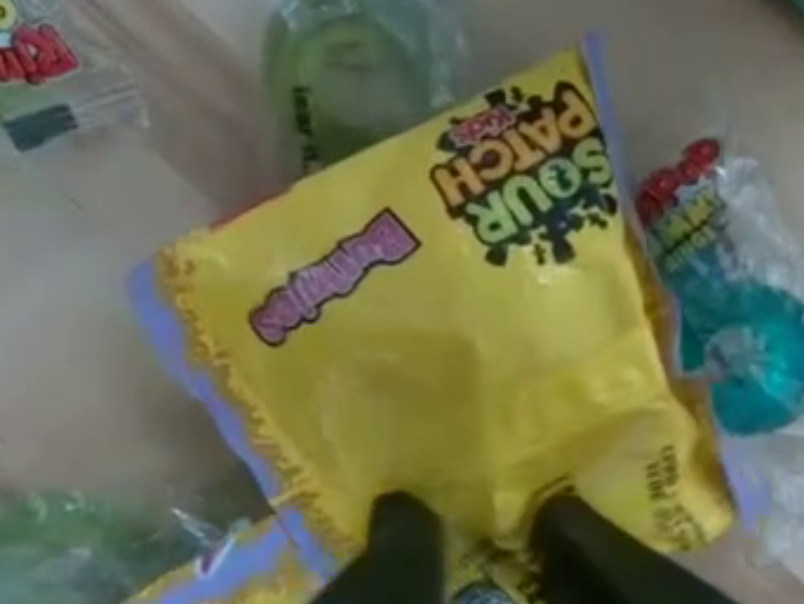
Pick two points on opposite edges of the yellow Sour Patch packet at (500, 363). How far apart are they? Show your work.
True size ≈ 5.7 cm
Opposite edges: (259, 481), (652, 289)
Apparent size = √((652 − 259)² + (481 − 289)²) = 437 px
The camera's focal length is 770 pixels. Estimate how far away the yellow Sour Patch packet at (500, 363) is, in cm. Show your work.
Depth = focal length × true size / apparent size = 770 × 5.7 / 437 = 10.0 cm
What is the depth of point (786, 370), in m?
0.122
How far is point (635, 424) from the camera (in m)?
0.099
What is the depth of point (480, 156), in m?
0.093
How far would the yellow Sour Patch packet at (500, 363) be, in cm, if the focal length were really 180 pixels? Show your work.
Depth = focal length × true size / apparent size = 180 × 5.7 / 437 = 2.3 cm
